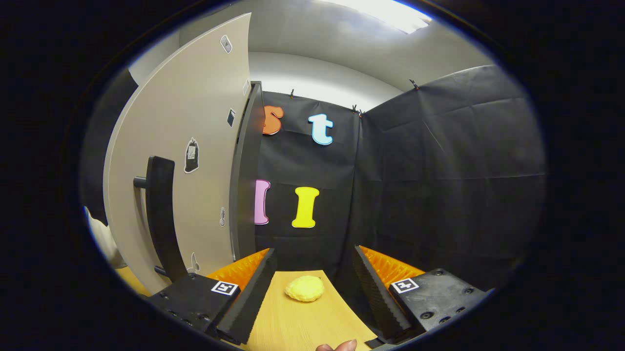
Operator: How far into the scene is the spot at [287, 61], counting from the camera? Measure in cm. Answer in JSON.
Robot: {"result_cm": 119}
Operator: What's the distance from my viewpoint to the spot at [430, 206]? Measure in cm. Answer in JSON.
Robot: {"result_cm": 56}
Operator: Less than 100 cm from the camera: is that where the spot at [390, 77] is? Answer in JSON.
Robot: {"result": false}
